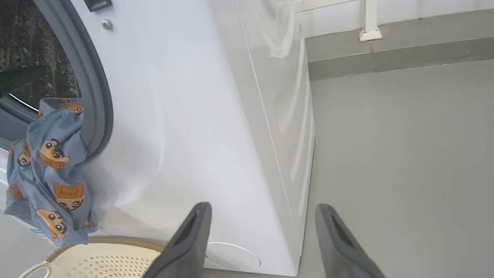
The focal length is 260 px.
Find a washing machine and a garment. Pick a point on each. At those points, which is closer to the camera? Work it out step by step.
Washing machine: at (172, 48), depth ≈ 18.5 cm
Garment: at (47, 198), depth ≈ 32.1 cm
Compare the depths: 18.5 < 32.1
Closer to the camera: washing machine
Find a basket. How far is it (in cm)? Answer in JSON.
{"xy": [97, 270], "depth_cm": 51.3}
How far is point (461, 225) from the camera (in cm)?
43.4
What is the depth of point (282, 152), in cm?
33.5
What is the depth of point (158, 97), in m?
0.224
